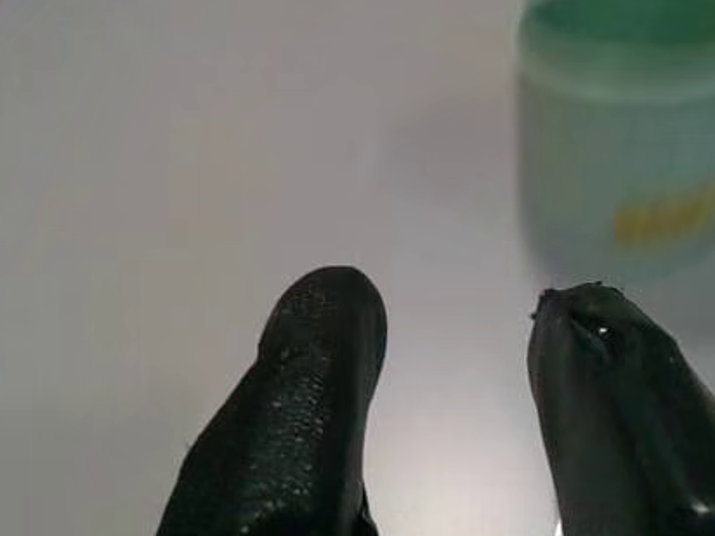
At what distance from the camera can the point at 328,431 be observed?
66mm

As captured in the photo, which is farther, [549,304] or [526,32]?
[526,32]

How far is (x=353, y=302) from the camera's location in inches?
3.51

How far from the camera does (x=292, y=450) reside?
63 millimetres

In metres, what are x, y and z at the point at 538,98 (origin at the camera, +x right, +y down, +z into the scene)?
(0.059, -0.055, 0.225)

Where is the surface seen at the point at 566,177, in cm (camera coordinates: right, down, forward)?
(7.2, -3.1, 23.9)

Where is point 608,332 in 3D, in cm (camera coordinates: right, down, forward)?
(2.8, 0.7, 7.7)

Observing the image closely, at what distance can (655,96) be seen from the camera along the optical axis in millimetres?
195

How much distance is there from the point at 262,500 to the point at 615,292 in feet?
0.180

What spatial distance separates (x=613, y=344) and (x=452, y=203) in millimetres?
200

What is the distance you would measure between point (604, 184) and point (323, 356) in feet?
0.591

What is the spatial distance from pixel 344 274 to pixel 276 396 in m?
0.035

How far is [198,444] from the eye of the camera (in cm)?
6.6

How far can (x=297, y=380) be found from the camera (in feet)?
0.226

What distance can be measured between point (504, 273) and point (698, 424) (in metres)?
0.182

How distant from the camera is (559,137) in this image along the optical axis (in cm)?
22.8

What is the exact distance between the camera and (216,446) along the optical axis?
64mm

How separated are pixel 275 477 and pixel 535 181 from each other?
21.5 cm

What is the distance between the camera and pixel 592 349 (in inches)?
3.02
